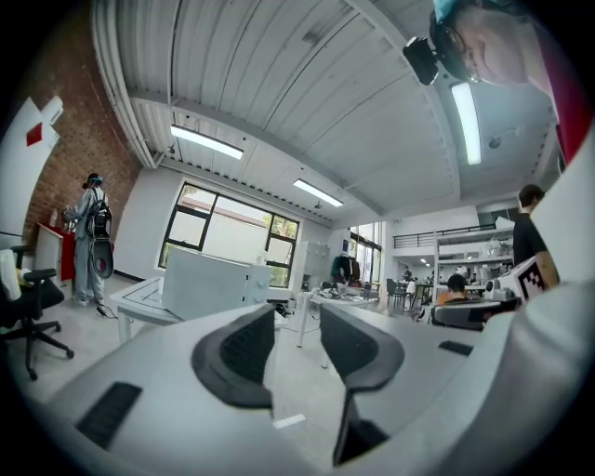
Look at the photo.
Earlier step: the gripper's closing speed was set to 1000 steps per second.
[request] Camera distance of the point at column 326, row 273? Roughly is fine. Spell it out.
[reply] four hundred nine centimetres
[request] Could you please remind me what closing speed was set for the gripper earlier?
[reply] The gripper's closing speed was set to 1000 steps per second.
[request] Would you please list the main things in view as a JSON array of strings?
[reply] ["gripper jaws", "people", "office chair", "tables", "windows", "ceiling lights", "brick wall", "shelves"]
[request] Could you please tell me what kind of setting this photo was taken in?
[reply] An indoor workshop or lab space
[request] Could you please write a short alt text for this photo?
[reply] A fisheye view past a gripper's dark jaws shows several people in a bright room with tables, windows and a brick wall.
